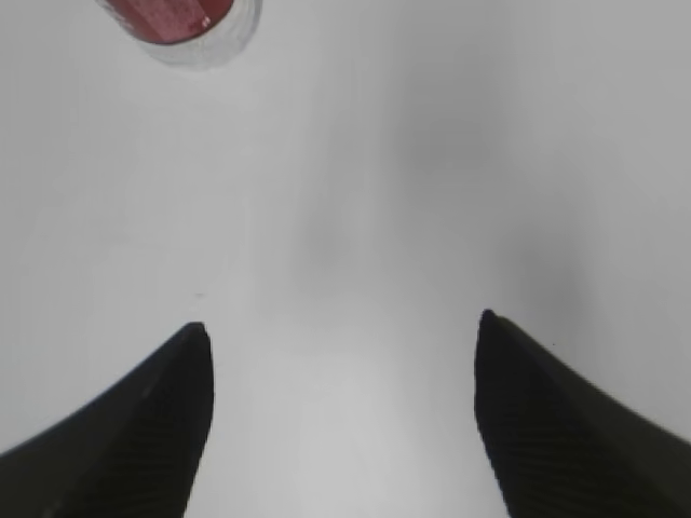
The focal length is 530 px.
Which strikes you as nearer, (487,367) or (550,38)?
(487,367)

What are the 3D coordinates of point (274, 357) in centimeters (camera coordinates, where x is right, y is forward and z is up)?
(-3.6, 26.1, -5.8)

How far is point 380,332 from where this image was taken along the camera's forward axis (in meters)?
0.257

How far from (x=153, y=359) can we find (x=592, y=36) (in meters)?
0.261

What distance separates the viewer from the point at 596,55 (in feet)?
0.868

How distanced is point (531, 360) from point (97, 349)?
0.786ft

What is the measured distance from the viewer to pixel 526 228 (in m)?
0.256

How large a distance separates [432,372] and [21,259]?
0.221 metres

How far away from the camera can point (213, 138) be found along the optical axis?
0.926 feet

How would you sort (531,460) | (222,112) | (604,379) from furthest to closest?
(222,112), (604,379), (531,460)

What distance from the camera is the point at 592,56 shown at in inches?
10.42

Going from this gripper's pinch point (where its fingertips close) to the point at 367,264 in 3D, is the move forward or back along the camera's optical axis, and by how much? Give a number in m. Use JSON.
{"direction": "forward", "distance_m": 0.141}

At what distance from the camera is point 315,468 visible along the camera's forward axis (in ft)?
0.826

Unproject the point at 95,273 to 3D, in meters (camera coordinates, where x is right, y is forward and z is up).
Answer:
(-0.131, 0.277, -0.017)

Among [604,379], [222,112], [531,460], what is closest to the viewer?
[531,460]

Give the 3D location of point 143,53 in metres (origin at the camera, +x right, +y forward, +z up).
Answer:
(-0.113, 0.294, 0.103)

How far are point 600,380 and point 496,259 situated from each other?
7.1 centimetres

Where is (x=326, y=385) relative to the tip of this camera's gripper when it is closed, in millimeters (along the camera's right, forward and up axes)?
(-9, 135, -45)

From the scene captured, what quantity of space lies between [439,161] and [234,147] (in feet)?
0.352

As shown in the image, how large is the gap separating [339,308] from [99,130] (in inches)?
6.40

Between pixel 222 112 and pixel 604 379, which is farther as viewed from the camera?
pixel 222 112

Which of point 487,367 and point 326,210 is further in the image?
point 326,210

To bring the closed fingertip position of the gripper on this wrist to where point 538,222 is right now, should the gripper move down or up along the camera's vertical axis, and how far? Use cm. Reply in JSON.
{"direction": "up", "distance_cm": 3.4}

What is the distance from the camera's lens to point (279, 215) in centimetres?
27.1

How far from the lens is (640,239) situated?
0.818 feet

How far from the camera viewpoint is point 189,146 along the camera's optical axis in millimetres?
283

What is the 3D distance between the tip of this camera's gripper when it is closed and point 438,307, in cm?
14.2
